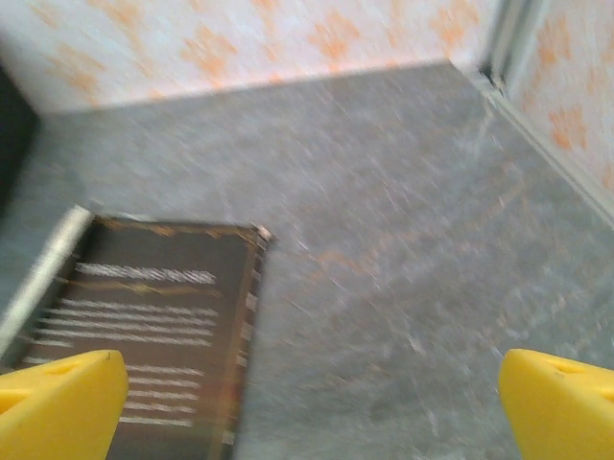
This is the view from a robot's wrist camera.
What's the camera's distance to the point at [366, 172]? Tell me briefly.
Estimated at 12.6 inches.

am i right that the point at [385, 365] is further from camera than the point at [303, 39]
no

Depth-wise, which is further back, the point at [322, 97] or the point at [136, 186]? Tell me briefly.
The point at [322, 97] is the farther one.

Estimate the distance from the camera to the point at [465, 124]. Tell me briefly.
About 14.2 inches from the camera.

